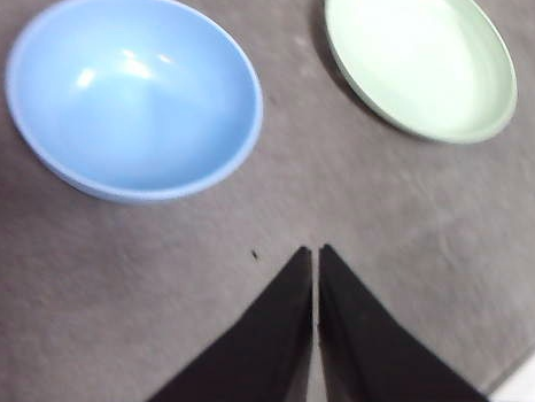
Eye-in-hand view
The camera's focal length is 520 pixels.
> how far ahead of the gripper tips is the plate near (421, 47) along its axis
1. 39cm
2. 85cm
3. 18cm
1
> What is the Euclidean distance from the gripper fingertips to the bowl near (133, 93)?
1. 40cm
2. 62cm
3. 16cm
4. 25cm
4
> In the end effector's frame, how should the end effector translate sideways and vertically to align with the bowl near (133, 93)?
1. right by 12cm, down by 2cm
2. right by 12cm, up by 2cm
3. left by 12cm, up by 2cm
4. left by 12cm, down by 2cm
4
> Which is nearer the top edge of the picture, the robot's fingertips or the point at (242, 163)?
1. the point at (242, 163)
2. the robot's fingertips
1
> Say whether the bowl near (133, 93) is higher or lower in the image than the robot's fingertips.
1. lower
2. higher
2
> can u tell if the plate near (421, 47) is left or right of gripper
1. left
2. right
2
